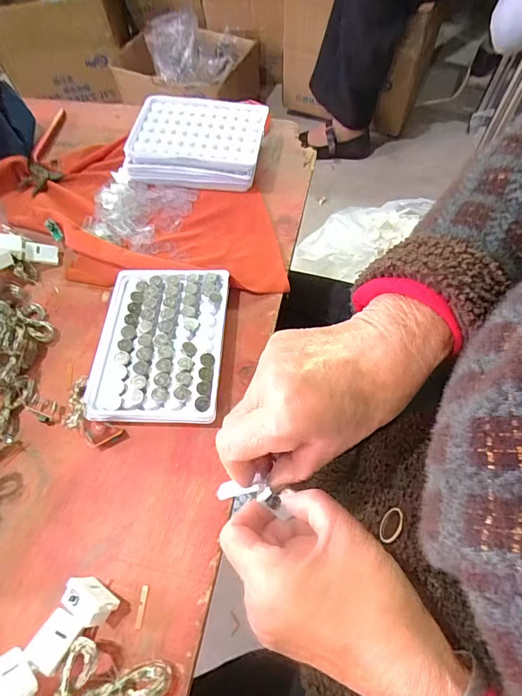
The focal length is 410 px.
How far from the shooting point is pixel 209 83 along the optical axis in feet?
4.037

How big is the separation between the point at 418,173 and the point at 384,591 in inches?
48.72

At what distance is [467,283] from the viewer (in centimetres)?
23.1

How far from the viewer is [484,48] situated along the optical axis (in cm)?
130.4

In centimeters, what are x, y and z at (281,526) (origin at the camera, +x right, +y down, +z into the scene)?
(1.3, 11.3, 26.2)

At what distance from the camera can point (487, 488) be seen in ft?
0.505

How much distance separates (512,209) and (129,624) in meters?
0.343

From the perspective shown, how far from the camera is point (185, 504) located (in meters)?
0.271

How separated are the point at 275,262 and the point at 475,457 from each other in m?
0.254

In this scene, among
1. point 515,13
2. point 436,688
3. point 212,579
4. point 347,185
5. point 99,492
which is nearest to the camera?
point 436,688

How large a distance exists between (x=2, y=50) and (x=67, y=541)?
179.0cm

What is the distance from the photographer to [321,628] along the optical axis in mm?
191

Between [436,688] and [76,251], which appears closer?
[436,688]

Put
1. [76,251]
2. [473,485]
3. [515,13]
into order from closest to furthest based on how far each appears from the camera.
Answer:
1. [473,485]
2. [76,251]
3. [515,13]

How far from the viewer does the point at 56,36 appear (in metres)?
1.351

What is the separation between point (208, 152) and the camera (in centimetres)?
40.6

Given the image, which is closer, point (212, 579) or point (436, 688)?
point (436, 688)

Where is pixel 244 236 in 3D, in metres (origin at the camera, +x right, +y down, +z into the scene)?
(-0.015, -0.106, 0.393)

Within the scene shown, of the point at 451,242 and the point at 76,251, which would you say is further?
the point at 76,251

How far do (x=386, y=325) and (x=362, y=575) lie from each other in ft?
0.425

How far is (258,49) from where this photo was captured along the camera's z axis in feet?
4.371

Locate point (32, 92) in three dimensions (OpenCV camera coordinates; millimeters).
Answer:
(-837, -934, 1516)

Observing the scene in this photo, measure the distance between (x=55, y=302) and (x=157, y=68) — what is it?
4.342 ft
